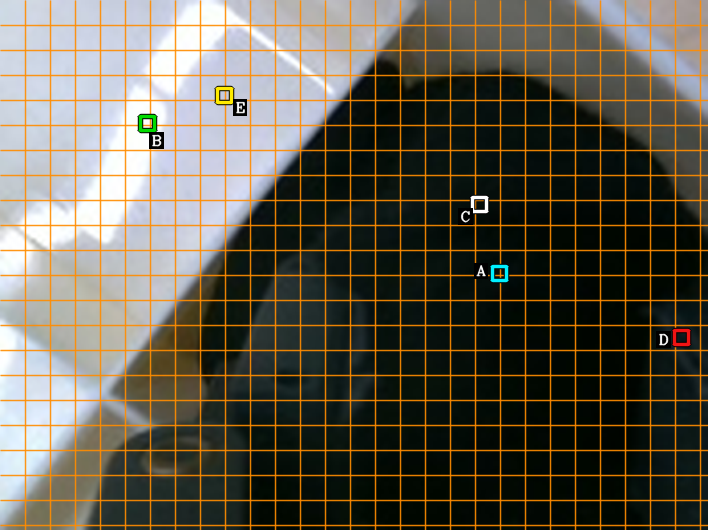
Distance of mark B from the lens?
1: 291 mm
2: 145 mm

2

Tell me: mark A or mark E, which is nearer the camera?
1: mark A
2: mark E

1

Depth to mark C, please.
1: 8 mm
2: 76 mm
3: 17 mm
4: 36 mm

2

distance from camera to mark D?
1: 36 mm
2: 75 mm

2

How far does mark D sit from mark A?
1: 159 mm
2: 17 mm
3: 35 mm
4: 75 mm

2

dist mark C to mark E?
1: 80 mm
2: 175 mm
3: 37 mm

1

